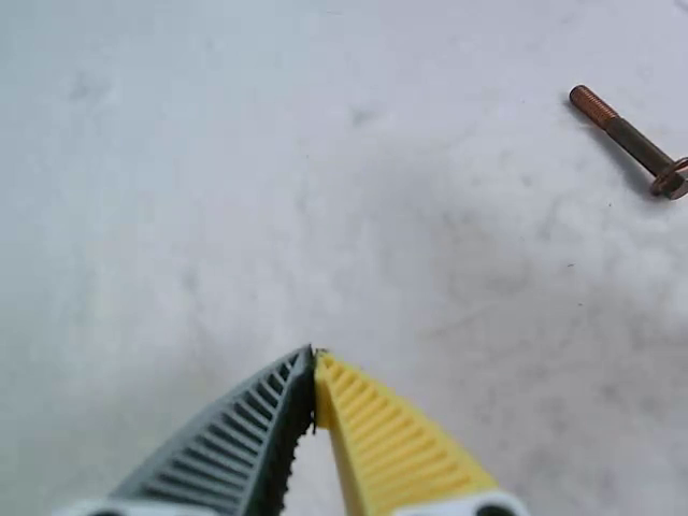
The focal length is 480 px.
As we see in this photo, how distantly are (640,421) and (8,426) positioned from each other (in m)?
0.225

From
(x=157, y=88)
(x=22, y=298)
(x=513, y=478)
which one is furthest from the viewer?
(x=157, y=88)

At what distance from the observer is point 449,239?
0.212 metres

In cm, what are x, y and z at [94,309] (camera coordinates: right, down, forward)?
(-10.1, 2.0, 19.6)

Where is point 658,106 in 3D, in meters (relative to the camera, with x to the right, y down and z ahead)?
(0.160, -0.077, 0.248)

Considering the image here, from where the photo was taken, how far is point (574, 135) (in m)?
0.240

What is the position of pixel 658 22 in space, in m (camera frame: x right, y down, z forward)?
(0.184, -0.140, 0.284)

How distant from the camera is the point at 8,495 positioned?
0.529ft

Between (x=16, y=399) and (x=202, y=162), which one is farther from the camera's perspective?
(x=202, y=162)

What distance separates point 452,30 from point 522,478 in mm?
239

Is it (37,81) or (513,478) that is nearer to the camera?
(513,478)

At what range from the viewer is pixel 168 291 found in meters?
0.199

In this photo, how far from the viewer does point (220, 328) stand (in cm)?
19.1

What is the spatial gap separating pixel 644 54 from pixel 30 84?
1.121ft

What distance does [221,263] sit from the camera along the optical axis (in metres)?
0.206

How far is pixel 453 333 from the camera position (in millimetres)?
190

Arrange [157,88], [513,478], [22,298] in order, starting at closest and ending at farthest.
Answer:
1. [513,478]
2. [22,298]
3. [157,88]

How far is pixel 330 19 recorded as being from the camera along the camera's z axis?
0.291 meters

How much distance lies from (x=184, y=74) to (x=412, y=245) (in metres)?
0.163

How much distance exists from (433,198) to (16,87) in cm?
23.7

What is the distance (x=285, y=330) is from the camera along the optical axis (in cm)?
19.1

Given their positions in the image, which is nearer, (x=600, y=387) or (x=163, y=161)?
(x=600, y=387)

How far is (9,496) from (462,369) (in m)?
0.163
